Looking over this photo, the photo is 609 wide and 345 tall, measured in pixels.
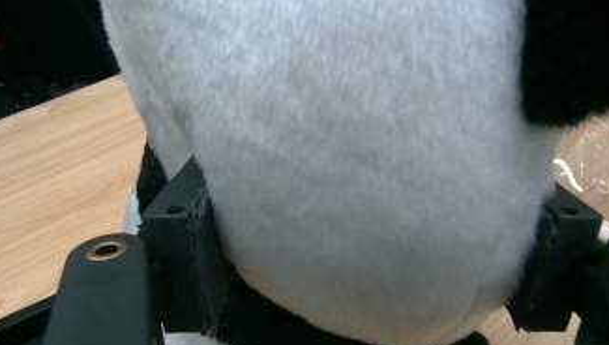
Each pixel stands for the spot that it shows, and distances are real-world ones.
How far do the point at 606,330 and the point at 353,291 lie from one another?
0.147 feet

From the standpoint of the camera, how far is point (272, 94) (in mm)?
67

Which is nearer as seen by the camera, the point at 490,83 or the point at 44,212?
the point at 490,83

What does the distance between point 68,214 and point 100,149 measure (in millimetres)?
74

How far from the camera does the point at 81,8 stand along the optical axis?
1.558 metres

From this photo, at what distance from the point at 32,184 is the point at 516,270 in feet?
1.169

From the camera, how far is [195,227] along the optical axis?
7.5 centimetres

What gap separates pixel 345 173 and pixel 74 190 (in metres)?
0.305

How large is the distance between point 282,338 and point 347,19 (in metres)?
0.072

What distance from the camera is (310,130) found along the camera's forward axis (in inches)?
2.61

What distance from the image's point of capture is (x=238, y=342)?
0.099 meters

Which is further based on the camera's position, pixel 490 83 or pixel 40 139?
pixel 40 139

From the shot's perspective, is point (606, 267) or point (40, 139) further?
point (40, 139)

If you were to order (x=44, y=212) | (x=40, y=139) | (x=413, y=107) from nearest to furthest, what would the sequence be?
(x=413, y=107) → (x=44, y=212) → (x=40, y=139)

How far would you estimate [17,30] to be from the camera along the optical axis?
1.725 meters

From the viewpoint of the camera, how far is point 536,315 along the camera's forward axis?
0.080m

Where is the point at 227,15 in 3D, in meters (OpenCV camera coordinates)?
(-0.012, -0.025, 0.068)

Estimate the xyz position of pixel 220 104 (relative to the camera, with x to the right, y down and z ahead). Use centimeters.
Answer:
(-1.4, -1.2, 7.2)

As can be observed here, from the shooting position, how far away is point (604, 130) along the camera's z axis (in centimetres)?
25.4

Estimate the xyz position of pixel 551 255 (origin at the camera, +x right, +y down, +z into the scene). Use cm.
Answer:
(4.8, 1.6, 7.5)

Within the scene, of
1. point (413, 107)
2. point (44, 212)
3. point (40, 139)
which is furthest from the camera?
point (40, 139)

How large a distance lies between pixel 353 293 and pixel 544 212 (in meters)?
0.041

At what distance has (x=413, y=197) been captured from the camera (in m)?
0.066
